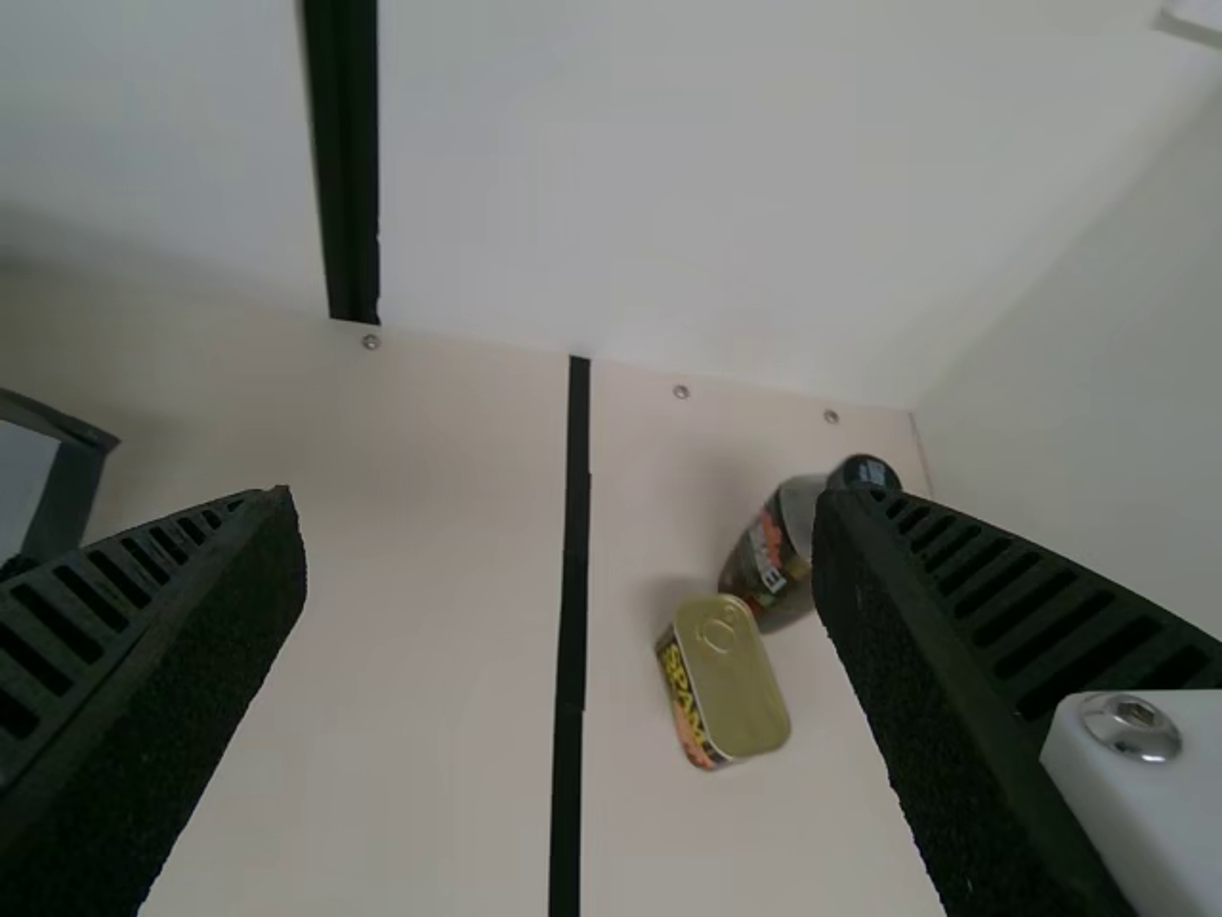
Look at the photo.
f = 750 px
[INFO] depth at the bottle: 460 millimetres
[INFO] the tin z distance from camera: 458 millimetres
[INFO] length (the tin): 100 millimetres
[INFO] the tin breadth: 66 millimetres
